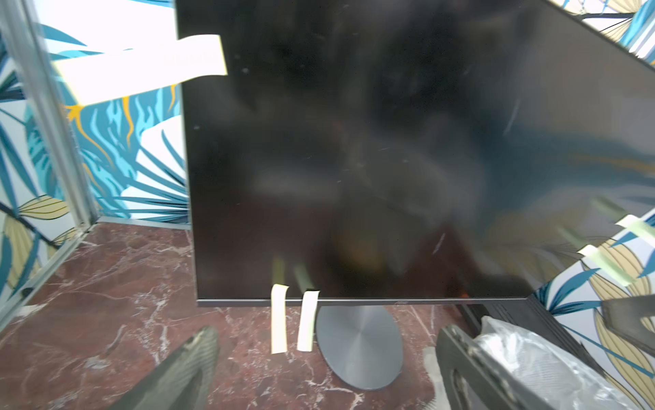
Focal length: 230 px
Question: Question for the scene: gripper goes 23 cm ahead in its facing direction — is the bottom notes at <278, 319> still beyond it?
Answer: nope

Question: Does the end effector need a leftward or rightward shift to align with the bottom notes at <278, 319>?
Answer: left

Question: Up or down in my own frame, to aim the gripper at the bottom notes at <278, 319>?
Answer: down

